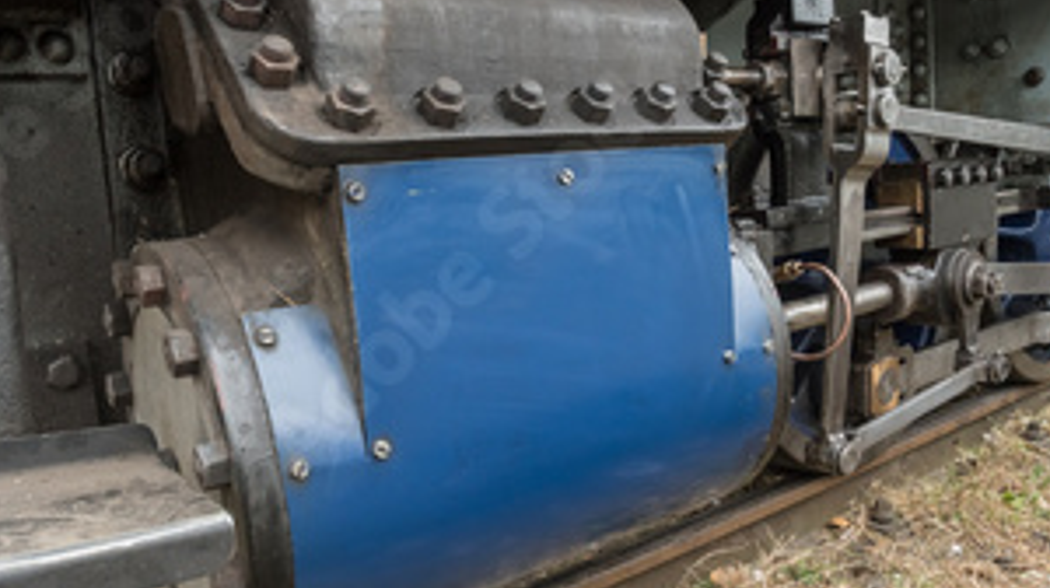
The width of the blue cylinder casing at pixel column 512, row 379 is 0.7 m.
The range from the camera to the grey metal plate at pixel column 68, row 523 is 1.1 m.
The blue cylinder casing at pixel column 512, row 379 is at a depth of 1.4 m.
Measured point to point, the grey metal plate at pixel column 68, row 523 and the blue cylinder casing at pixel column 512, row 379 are 0.6 m apart.
